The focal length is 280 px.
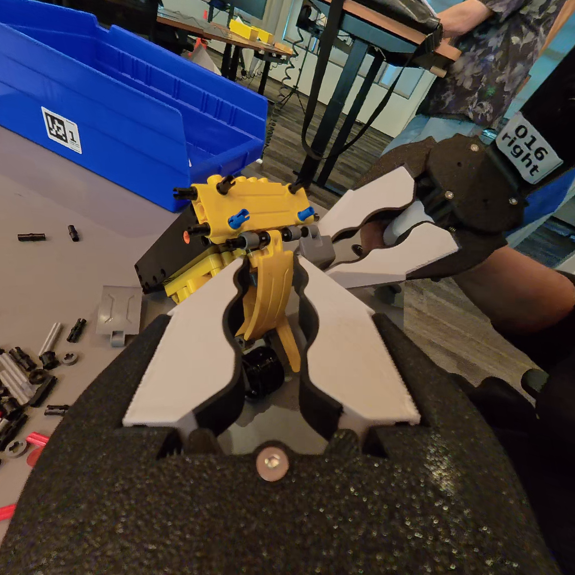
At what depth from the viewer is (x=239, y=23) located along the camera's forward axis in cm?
320.3

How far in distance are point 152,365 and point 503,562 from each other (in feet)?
0.255

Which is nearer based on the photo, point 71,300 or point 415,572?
point 415,572

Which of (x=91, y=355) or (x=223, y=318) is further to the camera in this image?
(x=91, y=355)

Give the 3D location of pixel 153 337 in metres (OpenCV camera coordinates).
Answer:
(-0.041, 0.015, 0.083)

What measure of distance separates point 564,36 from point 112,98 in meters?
7.440

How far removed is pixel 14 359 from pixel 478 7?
1.816m

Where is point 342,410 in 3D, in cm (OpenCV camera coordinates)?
(1.3, 2.9, 6.7)

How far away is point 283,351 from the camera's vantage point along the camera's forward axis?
0.615ft

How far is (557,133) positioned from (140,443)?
225mm

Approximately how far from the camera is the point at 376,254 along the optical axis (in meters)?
0.173

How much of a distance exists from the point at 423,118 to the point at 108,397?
1929 mm

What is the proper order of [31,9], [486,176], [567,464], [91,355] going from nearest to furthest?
[91,355]
[486,176]
[567,464]
[31,9]

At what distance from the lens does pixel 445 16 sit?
1.188 meters

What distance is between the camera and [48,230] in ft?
0.710

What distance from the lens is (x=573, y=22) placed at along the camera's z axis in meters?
4.554

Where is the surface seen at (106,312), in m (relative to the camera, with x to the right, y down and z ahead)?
(-0.115, 0.016, 0.170)

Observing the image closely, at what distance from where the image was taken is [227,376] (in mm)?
72

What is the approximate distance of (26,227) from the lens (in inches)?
8.30

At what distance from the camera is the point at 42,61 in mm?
227

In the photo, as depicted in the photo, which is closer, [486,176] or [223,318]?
[223,318]

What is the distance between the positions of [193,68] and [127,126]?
21.0 cm

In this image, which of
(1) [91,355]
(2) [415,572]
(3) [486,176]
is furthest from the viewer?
(3) [486,176]
